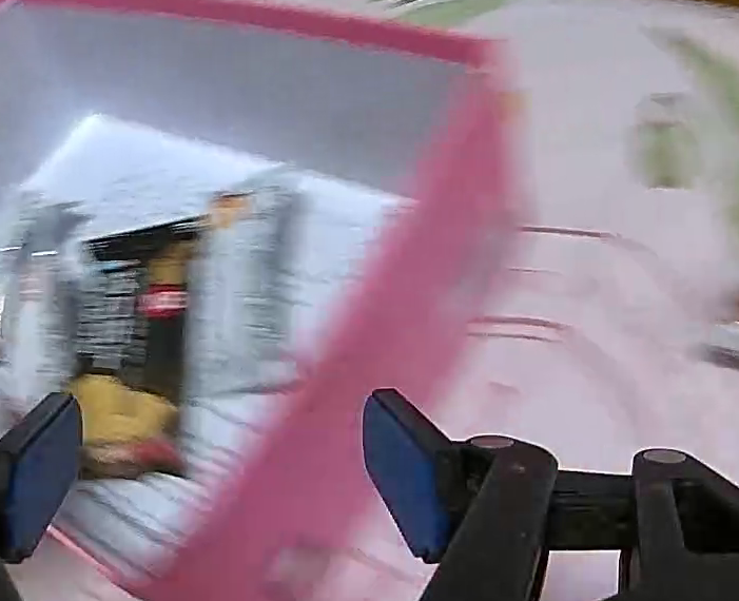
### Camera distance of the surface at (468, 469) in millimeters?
108 mm

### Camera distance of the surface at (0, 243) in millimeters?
410 mm

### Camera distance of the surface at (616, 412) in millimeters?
288 mm

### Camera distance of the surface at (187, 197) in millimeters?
399 mm

